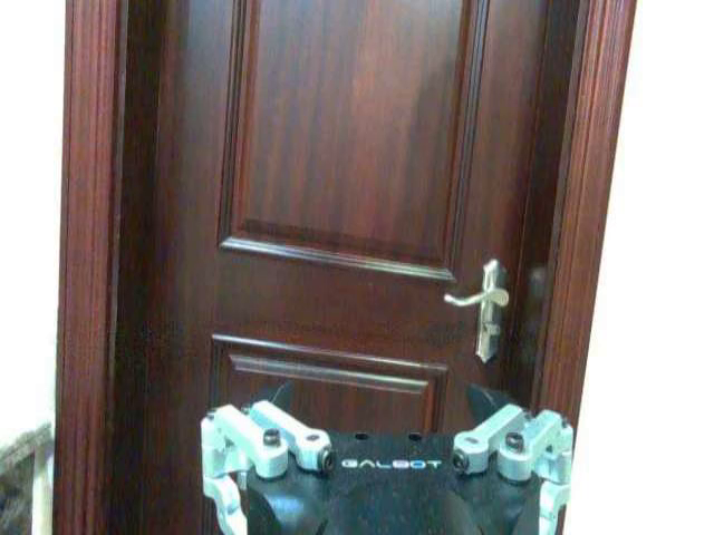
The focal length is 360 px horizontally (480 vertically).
What's the camera's distance to the surface at x=133, y=409? Roughly is fine. Answer: 61 cm
What distance separates the surface at x=7, y=165 from the camera? Roughly is fine. Answer: 54 cm
Compared with the surface at x=290, y=178, is the surface at x=424, y=445 closer to the camera? Yes or no? Answer: Yes
